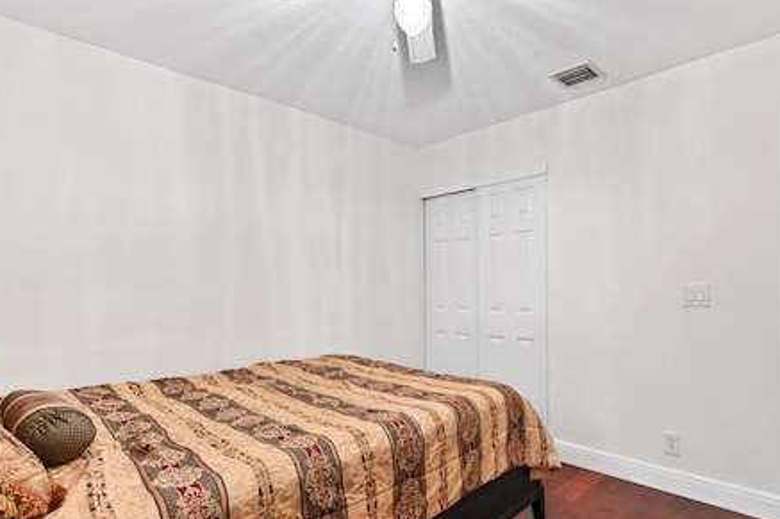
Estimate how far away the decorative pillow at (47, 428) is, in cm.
133.9
